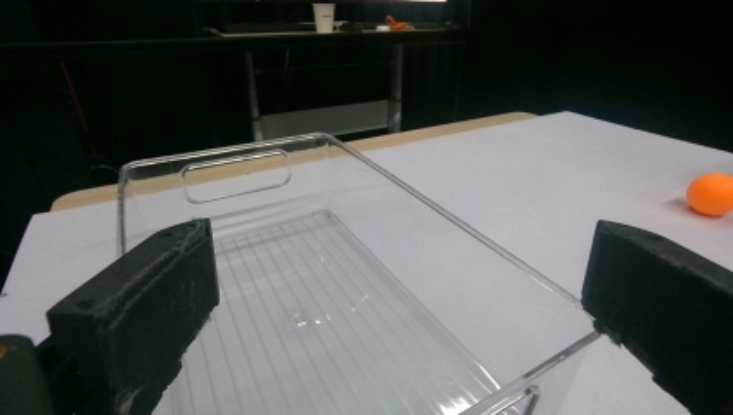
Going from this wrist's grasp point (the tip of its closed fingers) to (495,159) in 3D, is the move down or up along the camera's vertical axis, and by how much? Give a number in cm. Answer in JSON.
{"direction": "up", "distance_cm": 6.8}

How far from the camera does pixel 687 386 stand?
0.197 feet

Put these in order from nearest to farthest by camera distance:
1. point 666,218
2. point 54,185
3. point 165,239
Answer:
point 165,239 < point 666,218 < point 54,185

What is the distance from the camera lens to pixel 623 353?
21.9cm

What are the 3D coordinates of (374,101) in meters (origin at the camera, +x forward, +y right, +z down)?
(2.051, 0.053, -0.579)

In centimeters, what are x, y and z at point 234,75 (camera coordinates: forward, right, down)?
(154.8, -54.1, -54.6)

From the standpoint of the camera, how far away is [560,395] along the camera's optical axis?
0.463ft

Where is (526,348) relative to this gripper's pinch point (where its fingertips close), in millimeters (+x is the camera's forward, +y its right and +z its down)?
(68, 68, 62)

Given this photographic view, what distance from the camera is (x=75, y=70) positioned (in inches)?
49.93

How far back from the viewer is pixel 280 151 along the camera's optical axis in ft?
1.03

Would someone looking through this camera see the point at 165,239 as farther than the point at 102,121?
No

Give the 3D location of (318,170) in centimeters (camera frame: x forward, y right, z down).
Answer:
(34.7, -4.2, -3.4)

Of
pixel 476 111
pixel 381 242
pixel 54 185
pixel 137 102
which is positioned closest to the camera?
pixel 381 242

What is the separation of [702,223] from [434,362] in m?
0.32

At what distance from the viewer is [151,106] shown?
1305 millimetres

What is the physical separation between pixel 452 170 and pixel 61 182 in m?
1.12

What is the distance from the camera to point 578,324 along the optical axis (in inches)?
5.76

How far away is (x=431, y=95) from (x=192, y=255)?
217.6 centimetres

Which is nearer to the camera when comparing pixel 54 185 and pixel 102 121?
pixel 54 185

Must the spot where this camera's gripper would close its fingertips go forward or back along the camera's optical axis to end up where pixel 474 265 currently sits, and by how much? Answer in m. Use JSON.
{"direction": "forward", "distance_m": 0.083}

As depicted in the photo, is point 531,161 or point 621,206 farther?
point 531,161

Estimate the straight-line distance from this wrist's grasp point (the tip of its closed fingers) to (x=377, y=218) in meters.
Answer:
0.17

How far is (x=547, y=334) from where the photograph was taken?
0.538 ft

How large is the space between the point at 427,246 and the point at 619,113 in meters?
0.84

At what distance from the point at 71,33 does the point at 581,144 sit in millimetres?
1481

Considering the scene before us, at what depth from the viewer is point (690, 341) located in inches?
2.31

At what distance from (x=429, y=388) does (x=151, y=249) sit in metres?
0.17
